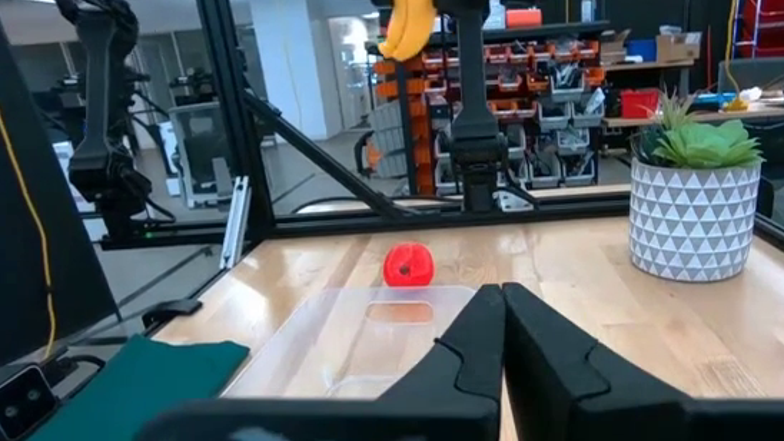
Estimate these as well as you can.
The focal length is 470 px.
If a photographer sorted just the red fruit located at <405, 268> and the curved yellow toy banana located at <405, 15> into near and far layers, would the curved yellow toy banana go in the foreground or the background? The foreground
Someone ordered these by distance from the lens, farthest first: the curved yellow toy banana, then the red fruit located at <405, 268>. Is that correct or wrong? Wrong
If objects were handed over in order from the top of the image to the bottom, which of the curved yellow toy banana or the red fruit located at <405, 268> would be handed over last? The red fruit
